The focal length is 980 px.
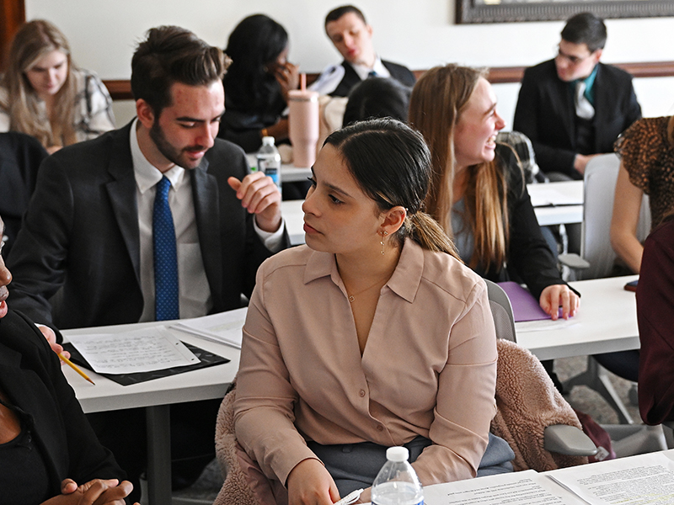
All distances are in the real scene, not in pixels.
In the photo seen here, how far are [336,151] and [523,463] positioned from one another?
70 cm

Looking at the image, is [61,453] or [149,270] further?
[149,270]

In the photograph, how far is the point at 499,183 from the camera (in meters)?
2.65

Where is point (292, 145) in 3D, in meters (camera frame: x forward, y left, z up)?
(4.33, 0.19, 0.47)

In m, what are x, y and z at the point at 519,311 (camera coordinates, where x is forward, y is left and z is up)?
(2.42, -0.45, -0.15)

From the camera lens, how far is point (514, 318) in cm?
234

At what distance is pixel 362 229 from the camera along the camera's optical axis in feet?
5.68

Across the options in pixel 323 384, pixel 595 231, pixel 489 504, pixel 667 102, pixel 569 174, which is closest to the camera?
pixel 489 504

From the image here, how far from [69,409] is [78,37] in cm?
385

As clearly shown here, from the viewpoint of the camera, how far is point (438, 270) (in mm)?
1793

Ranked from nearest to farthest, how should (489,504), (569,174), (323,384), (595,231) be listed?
(489,504) → (323,384) → (595,231) → (569,174)

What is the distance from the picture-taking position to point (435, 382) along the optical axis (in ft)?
5.76

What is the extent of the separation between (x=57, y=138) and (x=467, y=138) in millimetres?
2523

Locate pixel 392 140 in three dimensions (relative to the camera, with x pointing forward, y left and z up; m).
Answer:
(1.74, -0.10, 0.20)

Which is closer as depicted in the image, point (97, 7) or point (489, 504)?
point (489, 504)

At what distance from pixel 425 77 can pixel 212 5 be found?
9.72 ft

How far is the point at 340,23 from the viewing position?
4961mm

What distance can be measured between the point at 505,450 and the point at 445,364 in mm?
224

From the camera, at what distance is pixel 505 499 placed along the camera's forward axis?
1.49 metres

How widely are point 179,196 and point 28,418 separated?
1089 mm

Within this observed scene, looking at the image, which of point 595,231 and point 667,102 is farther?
point 667,102

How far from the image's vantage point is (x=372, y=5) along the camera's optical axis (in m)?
5.49

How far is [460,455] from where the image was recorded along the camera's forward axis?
170 cm
